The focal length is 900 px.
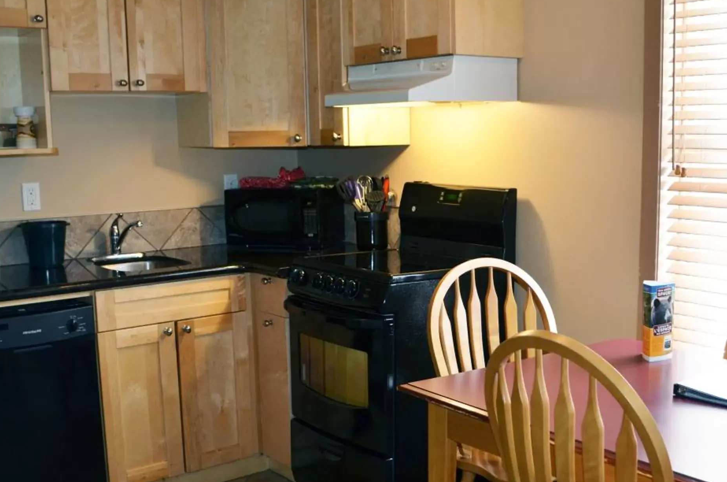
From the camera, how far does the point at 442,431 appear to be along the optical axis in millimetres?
2167

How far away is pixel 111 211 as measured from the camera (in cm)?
404

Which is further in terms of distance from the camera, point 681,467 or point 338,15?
point 338,15

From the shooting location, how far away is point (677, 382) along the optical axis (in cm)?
209

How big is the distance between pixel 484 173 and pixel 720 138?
105 cm

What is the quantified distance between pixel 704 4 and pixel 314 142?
1.75 meters

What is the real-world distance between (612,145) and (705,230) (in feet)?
1.44

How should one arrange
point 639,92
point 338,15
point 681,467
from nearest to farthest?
point 681,467 → point 639,92 → point 338,15

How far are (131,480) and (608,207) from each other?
2056 millimetres

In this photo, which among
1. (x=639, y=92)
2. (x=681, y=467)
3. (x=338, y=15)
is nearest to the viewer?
(x=681, y=467)

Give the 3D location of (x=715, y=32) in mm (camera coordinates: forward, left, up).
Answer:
(2740, -1097, 648)

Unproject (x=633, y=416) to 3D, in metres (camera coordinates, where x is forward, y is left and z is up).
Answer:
(1.58, -0.48, -0.31)

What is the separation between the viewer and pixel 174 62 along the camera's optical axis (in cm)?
378

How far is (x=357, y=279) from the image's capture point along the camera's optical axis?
3144mm

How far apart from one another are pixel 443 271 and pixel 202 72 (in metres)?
1.44

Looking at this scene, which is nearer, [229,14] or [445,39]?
[445,39]

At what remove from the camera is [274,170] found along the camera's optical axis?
4537mm

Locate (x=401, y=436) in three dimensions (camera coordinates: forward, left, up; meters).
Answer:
(3.07, -0.13, -0.67)

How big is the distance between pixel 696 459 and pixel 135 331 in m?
2.33

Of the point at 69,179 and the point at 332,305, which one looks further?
the point at 69,179

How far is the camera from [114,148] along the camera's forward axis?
403cm

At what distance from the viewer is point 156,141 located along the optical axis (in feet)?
13.6

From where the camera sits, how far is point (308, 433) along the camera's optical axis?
3.41m
